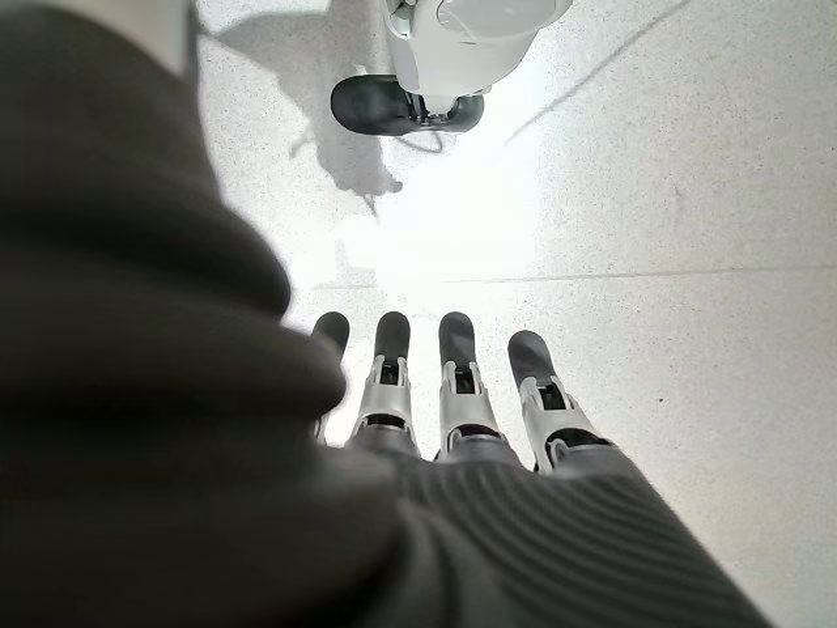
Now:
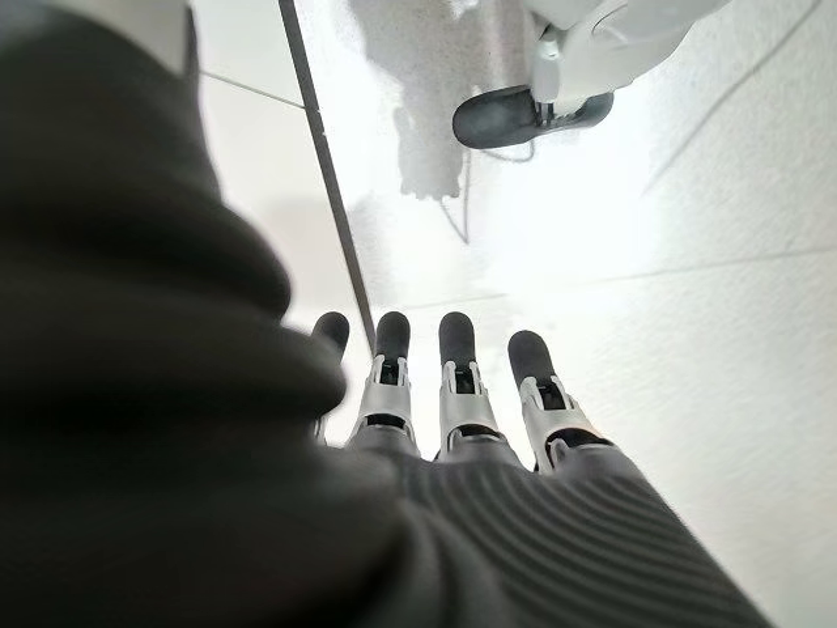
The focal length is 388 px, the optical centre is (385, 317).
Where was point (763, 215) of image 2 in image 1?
[588, 238]
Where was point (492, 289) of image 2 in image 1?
[359, 278]
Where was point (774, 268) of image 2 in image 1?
[592, 285]
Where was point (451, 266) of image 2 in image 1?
[321, 249]
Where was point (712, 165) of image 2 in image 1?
[554, 187]
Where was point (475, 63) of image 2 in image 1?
[359, 41]
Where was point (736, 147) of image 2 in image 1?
[575, 174]
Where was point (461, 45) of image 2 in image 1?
[346, 18]
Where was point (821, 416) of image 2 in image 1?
[617, 413]
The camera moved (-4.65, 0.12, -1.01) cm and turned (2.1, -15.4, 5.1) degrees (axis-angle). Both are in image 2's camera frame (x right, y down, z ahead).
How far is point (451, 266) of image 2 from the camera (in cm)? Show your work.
Same point in image 1: (321, 249)
Lens distortion: small
With the camera's turn undone = (321, 249) rotated by (-2.1, 15.4, -5.1) degrees = (421, 265)
Disparity in x = 421 − 451 = -30 px
Pixels from centre = 421 − 385 = 36 px
Depth = (focal length × move right − pixels from centre × move ahead) / disparity = (388 × (-4.65) − 36 × (-1.01)) / (-30) = (-1804.2 − (-36.36)) / (-30) = -1767.84 / (-30) = 58.9 cm
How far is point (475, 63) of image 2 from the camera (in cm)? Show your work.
Same point in image 1: (359, 41)
Lens distortion: small
With the camera's turn undone = (359, 41) rotated by (-2.1, 15.4, -5.1) degrees = (440, 58)
Disparity in x = 440 − 475 = -35 px
Pixels from centre = 440 − 385 = 55 px
Depth = (focal length × move right − pixels from centre × move ahead) / disparity = (388 × (-4.65) − 55 × (-1.01)) / (-35) = (-1804.2 − (-55.55)) / (-35) = -1748.65 / (-35) = 50.0 cm
